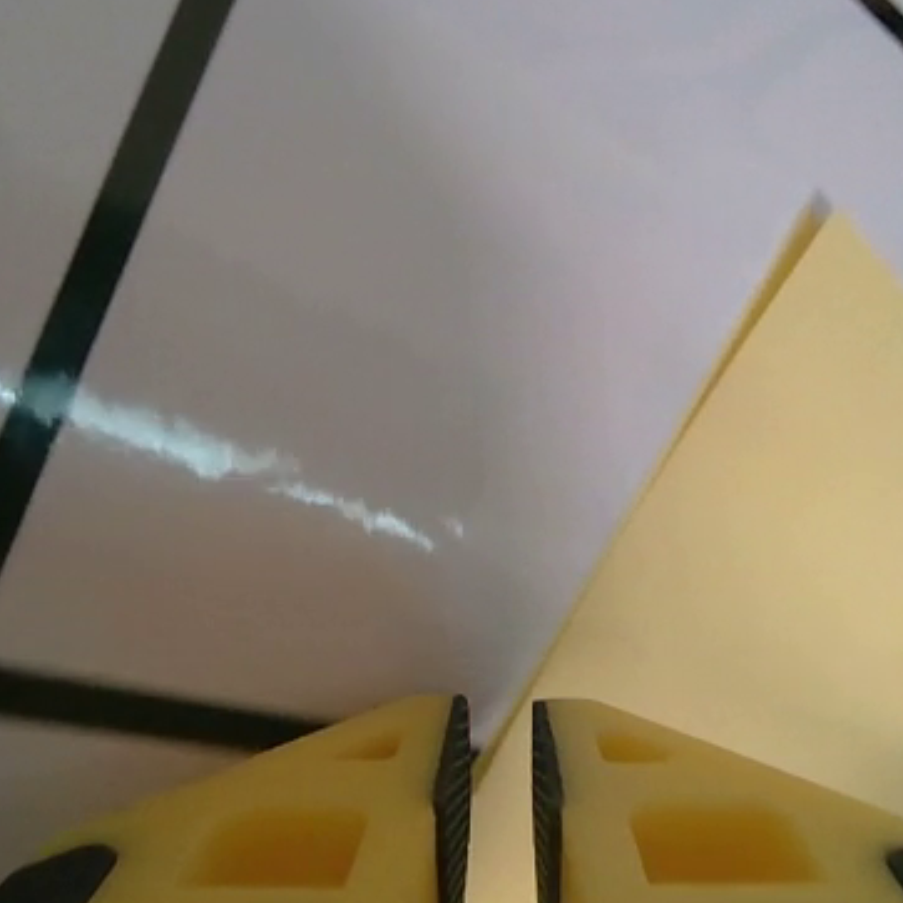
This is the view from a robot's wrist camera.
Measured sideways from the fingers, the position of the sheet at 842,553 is 1.8 in right.
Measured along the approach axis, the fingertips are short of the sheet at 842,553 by 1.5 in.
